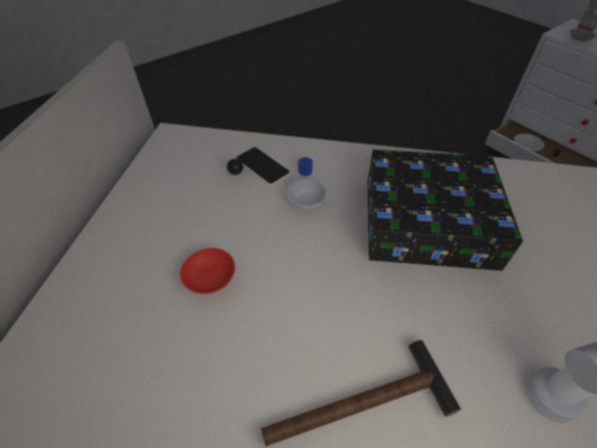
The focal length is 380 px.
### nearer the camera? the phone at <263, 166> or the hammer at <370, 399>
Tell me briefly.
The hammer.

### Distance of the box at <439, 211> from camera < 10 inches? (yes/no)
no

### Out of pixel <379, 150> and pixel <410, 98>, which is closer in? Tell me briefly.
pixel <379, 150>

